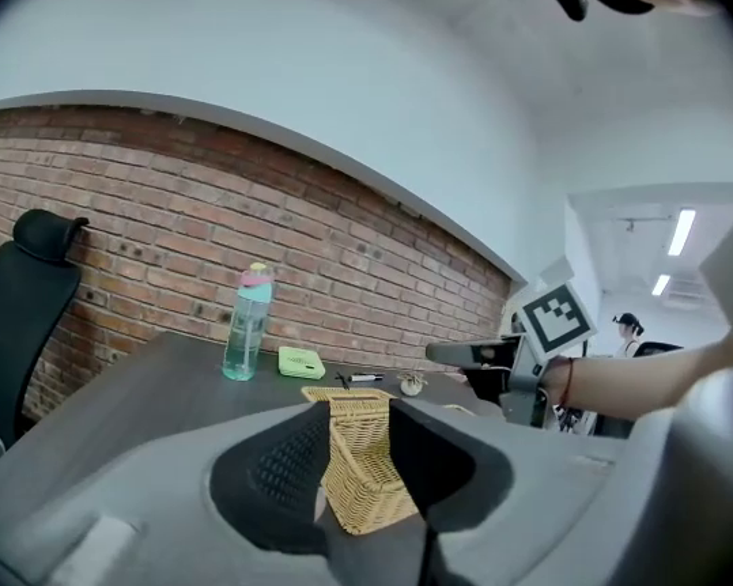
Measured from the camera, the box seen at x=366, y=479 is 15.6 centimetres away.
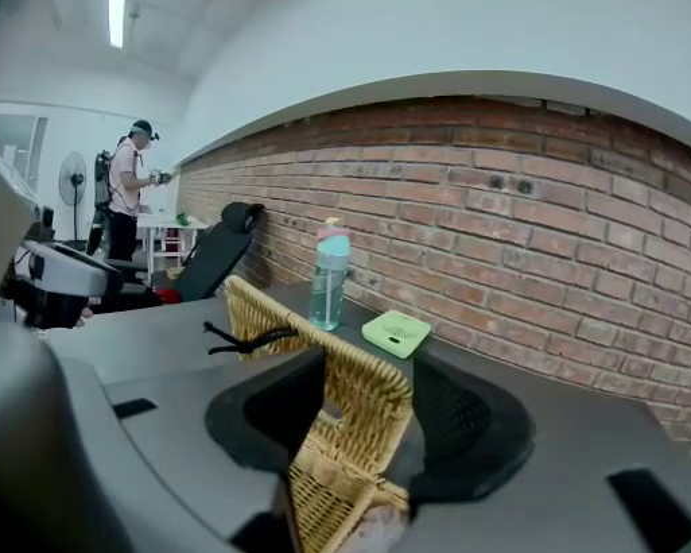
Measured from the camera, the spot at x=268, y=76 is 72.2 centimetres away.
